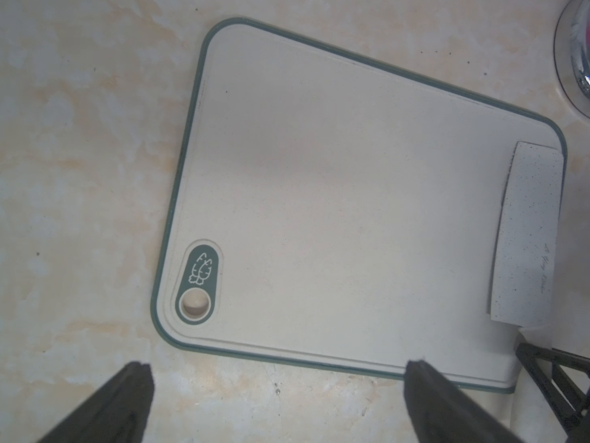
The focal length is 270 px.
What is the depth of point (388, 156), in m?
0.269
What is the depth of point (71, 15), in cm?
22.9
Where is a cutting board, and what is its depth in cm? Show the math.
Location: (333, 211)
Edge pixels: (342, 370), (399, 68)
Span in pixels = √((399 − 342)² + (370 − 68)²) = 307 px
True span ≈ 28.5 cm
Depth = focal length × true span / span in pixels = 270 × 28.5 / 307 = 25.1 cm
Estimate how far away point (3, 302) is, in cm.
21.7
